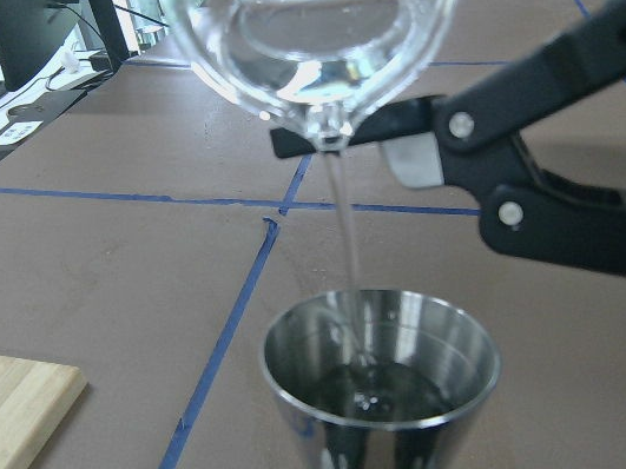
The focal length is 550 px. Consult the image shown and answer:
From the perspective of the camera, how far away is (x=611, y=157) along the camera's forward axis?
57.8cm

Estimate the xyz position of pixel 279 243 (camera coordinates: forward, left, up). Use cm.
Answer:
(51.6, 3.1, -0.8)

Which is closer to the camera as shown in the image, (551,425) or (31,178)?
(551,425)

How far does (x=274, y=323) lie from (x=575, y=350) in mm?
291

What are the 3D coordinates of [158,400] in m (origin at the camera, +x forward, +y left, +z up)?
(0.386, 0.107, -0.115)

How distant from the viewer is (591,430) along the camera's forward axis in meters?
0.333

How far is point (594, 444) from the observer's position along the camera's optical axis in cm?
32.6

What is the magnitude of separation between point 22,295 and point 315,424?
1.401 feet

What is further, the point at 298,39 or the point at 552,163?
the point at 552,163

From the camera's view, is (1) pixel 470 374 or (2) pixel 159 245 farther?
(2) pixel 159 245

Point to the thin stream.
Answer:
(346, 224)

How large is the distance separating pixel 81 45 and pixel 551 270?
3.800ft

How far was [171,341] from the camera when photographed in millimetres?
430

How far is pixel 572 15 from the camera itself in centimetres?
96.4

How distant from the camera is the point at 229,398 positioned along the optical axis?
1.249ft

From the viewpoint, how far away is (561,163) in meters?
0.579

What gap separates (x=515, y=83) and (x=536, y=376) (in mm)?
316

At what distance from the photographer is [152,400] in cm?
38.7
